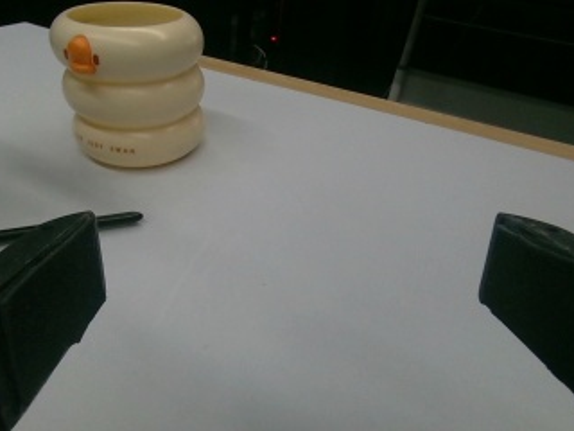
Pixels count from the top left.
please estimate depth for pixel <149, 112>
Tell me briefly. Pixel <149, 112> lies at roughly 0.26 m from the camera.
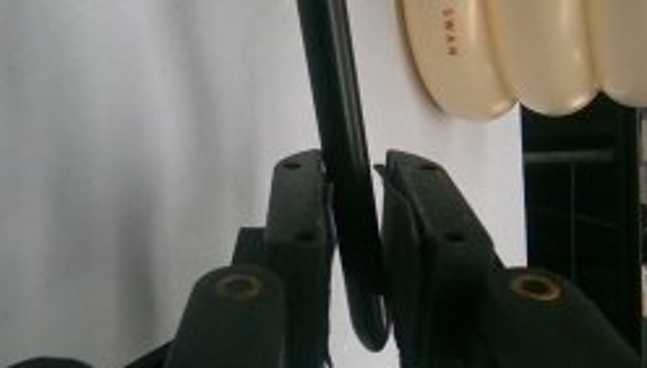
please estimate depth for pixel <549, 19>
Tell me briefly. Pixel <549, 19> lies at roughly 0.19 m from the camera.
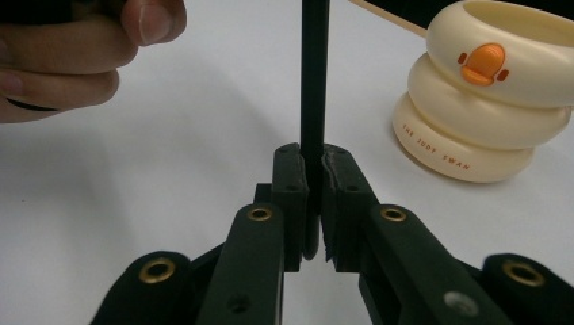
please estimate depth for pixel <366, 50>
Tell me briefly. Pixel <366, 50> lies at roughly 0.36 m from the camera.
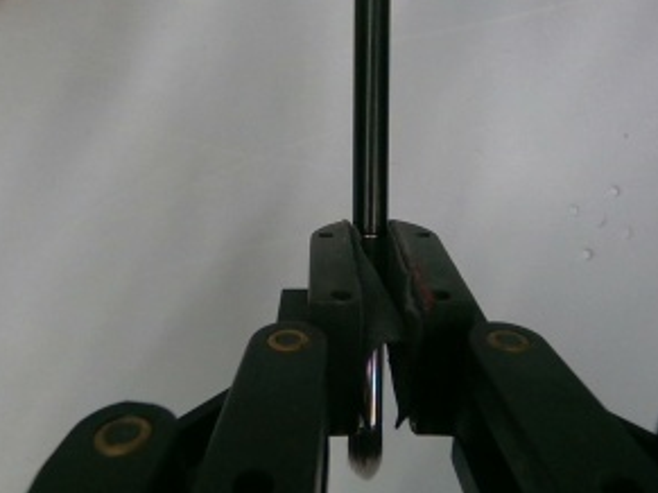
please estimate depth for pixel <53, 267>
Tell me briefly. Pixel <53, 267> lies at roughly 0.16 m from the camera.
